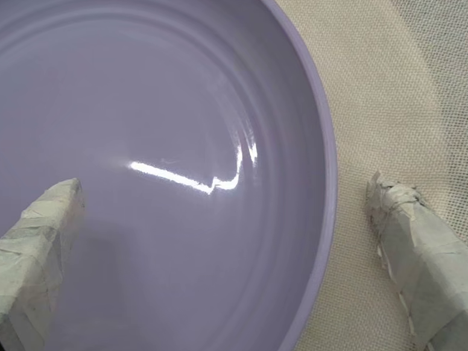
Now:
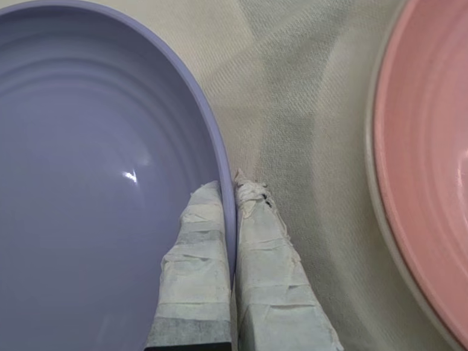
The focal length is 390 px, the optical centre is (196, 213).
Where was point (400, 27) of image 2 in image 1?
out of view
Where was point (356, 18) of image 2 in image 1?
out of view
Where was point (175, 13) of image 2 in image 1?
[301, 25]
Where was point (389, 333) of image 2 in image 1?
out of view
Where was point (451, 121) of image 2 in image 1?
out of view
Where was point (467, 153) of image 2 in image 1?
out of view
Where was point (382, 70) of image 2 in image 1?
out of view
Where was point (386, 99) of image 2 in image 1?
out of view
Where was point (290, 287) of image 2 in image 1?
on the gripper
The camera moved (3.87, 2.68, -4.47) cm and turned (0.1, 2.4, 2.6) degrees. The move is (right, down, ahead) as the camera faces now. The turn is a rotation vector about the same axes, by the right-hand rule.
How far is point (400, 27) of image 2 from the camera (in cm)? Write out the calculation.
In image 1: out of view, so can't triangulate
Estimated depth ≈ 13.5 cm
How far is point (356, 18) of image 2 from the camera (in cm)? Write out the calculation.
In image 1: out of view, so can't triangulate
Estimated depth ≈ 15.5 cm
